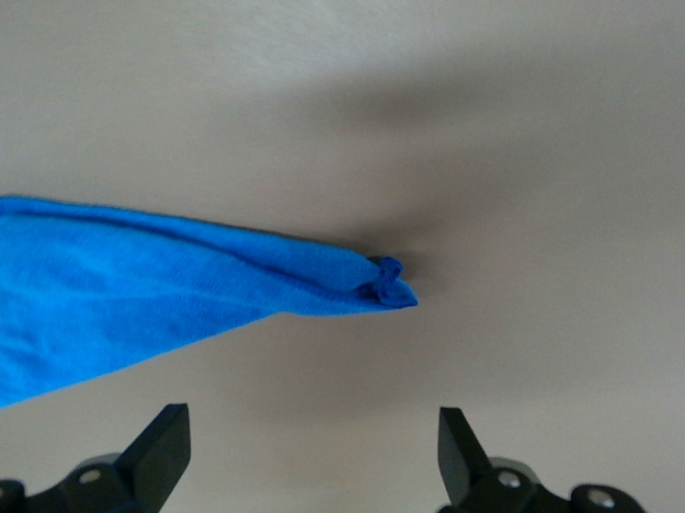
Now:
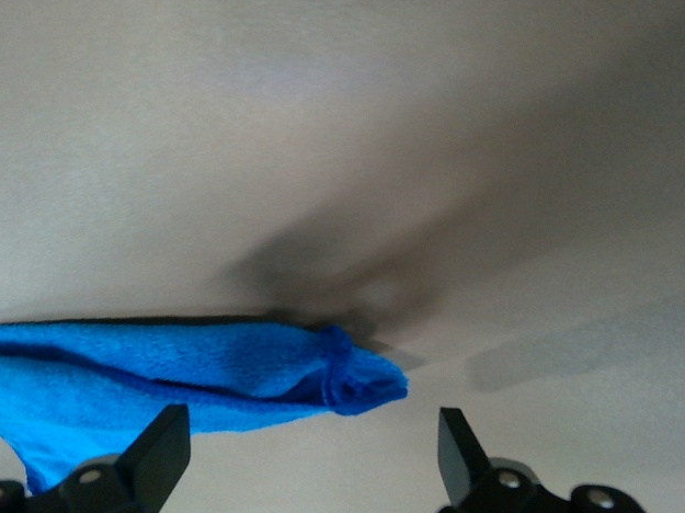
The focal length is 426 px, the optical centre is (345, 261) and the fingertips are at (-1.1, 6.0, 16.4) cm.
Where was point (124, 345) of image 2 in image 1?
[247, 240]
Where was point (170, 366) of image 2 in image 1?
[283, 258]
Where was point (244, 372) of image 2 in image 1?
[331, 271]
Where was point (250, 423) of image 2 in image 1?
[317, 308]
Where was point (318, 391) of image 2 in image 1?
[375, 293]
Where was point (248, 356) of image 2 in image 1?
[336, 263]
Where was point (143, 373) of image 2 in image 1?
[258, 259]
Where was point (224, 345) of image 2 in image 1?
[323, 253]
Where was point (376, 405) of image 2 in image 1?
[400, 307]
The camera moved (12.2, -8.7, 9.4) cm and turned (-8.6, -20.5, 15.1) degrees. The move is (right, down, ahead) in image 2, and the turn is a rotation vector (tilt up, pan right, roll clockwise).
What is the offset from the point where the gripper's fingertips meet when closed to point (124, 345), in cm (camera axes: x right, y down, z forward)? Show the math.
In image 1: (247, 240)
Lens distortion: small
Without the rotation = (247, 240) rotated by (8.6, 20.5, -15.1) degrees = (389, 182)
Shift in x = 389 - 124 = 265 px
Pixels from centre = 389 - 345 = 44 px
Depth = (focal length * move right - pixels from centre * move ahead) / shift = (426 * 12.2 - 44 * 9.4) / 265 = (5197.2 - 413.6) / 265 = 4783.6 / 265 = 18.1 cm
Right of the camera = (x - centre x) * depth / focal length = (124 - 345) * 18.1 / 426 = -9.4 cm
Down from the camera = (y - centre y) * depth / focal length = (345 - 261) * 18.1 / 426 = 3.6 cm
Offset = (right, down, depth) - fingertips = (-9.4, 3.6, 18.1) - (-1.1, 6.0, 16.4) = (-8.3, -2.4, 1.7) cm
Between the fingers? no
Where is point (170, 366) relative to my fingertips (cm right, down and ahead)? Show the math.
In image 1: (283, 258)
Lens distortion: small
Without the rotation = (283, 258) rotated by (8.6, 20.5, -15.1) degrees = (429, 189)
Shift in x = 429 - 170 = 259 px
Pixels from centre = 429 - 345 = 84 px
Depth = (focal length * move right - pixels from centre * move ahead) / shift = (426 * 12.2 - 84 * 9.4) / 259 = (5197.2 - 789.6) / 259 = 4407.6 / 259 = 17.0 cm
Right of the camera = (x - centre x) * depth / focal length = (170 - 345) * 17.0 / 426 = -7.0 cm
Down from the camera = (y - centre y) * depth / focal length = (366 - 261) * 17.0 / 426 = 4.2 cm
Offset = (right, down, depth) - fingertips = (-7.0, 4.2, 17.0) - (-1.1, 6.0, 16.4) = (-5.9, -1.8, 0.6) cm
Between the fingers? no
